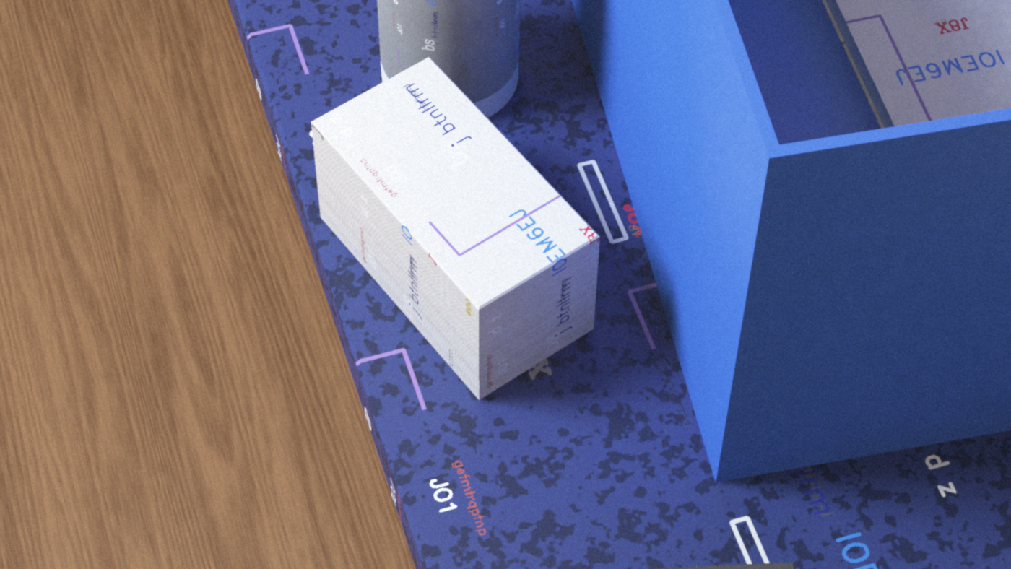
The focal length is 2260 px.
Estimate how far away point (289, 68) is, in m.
1.08
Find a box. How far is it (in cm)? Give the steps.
Pixel: (456, 226)
Endpoints: (350, 100), (564, 347)
Size in the image = sqrt((564 - 350)^2 + (347 - 100)^2) = 327 px
True size: about 14.2 cm
Distance from the camera = focal length * true size / size in the image = 2260 * 14.2 / 327 = 98.1 cm
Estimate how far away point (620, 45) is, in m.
1.00
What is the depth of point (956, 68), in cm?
106.3
